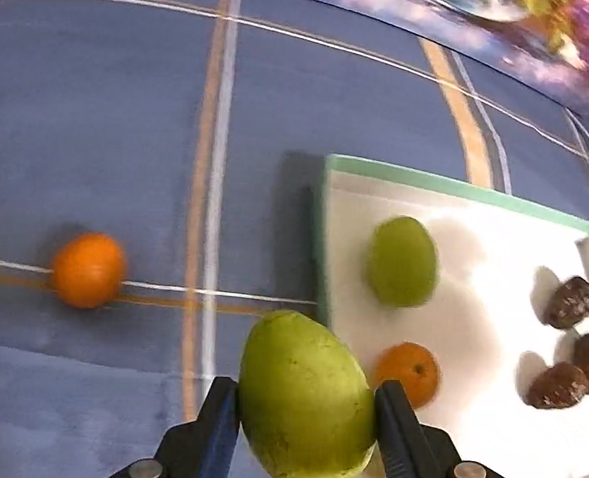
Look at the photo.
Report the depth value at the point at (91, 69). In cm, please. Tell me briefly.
The camera sees the point at (91, 69) at a depth of 24.7 cm.
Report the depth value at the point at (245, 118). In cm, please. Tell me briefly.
The camera sees the point at (245, 118) at a depth of 27.0 cm.
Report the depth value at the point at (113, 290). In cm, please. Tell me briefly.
The camera sees the point at (113, 290) at a depth of 18.1 cm.
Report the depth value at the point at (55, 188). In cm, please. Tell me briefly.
The camera sees the point at (55, 188) at a depth of 20.7 cm.
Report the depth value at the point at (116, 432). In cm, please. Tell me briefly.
The camera sees the point at (116, 432) at a depth of 16.9 cm.
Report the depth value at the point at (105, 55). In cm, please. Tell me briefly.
The camera sees the point at (105, 55) at a depth of 25.6 cm.
